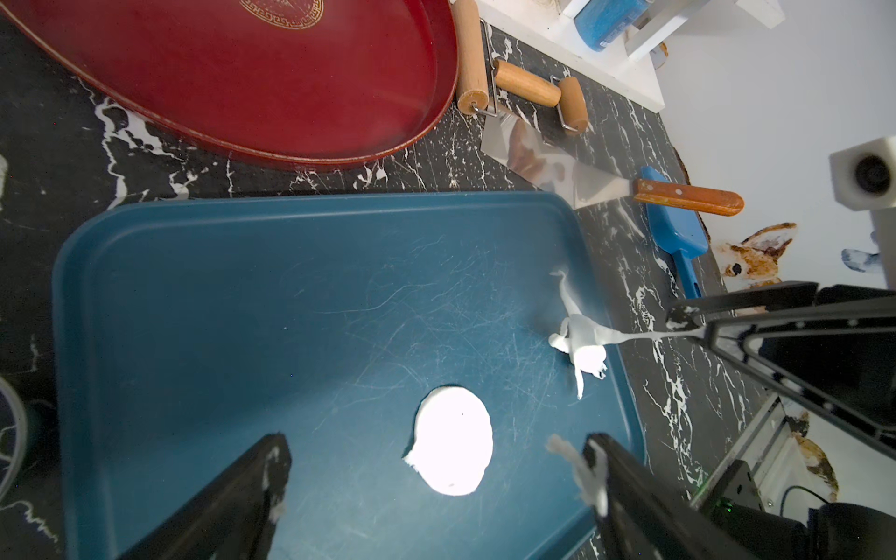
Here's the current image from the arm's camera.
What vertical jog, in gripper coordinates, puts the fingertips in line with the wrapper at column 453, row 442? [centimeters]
down: 10.0 centimeters
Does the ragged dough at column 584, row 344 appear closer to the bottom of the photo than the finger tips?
no
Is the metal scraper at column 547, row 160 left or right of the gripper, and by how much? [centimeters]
right: 12.3 centimeters
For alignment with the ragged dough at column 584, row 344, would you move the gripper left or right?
right
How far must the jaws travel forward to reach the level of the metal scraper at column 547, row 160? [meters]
0.305 meters
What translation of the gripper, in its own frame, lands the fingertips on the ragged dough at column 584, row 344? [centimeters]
right: 12.8 centimeters; down: 8.8 centimeters; forward: 15.7 centimeters
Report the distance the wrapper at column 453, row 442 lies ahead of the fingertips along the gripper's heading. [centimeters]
7.7 centimeters
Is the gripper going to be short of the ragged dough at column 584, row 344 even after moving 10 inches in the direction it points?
no
